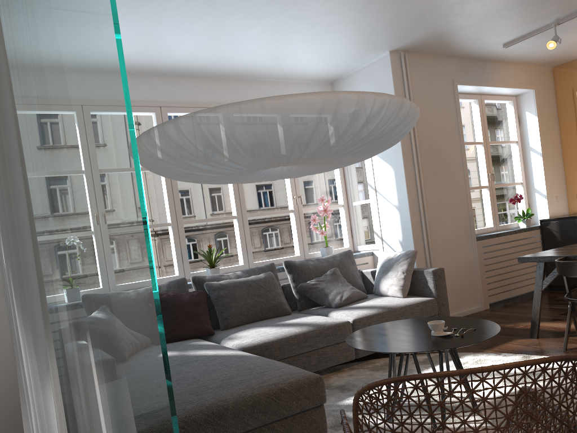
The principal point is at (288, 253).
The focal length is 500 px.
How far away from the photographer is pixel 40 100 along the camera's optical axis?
4.91ft

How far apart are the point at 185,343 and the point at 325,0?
272 centimetres

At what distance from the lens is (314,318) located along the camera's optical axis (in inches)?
157

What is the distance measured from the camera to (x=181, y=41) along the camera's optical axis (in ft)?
13.2

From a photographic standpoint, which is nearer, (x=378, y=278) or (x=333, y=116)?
(x=333, y=116)

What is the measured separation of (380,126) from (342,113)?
0.25 metres

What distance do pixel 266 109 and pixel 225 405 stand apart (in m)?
1.29

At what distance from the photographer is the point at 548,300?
556 centimetres

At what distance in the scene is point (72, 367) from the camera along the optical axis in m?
1.73

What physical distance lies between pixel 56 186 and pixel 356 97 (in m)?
1.14

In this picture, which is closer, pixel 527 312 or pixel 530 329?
pixel 530 329

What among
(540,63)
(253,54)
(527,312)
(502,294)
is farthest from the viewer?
(540,63)

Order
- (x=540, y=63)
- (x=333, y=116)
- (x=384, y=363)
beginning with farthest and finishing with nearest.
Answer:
(x=540, y=63), (x=384, y=363), (x=333, y=116)

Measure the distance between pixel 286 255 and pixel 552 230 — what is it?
158 ft

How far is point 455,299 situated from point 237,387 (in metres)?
3.55

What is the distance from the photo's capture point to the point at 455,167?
538cm

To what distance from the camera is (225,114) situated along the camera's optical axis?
190 cm

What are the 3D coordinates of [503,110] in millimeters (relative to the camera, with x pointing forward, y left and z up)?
(49651, -21420, 14318)

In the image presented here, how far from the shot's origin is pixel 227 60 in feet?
15.0

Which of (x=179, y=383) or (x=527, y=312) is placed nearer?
(x=179, y=383)

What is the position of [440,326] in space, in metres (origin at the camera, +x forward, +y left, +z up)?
(2.67, -0.81, -0.39)

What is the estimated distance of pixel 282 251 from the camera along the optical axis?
5406cm

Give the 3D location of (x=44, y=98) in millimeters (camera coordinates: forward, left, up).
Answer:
(1434, 703, 446)
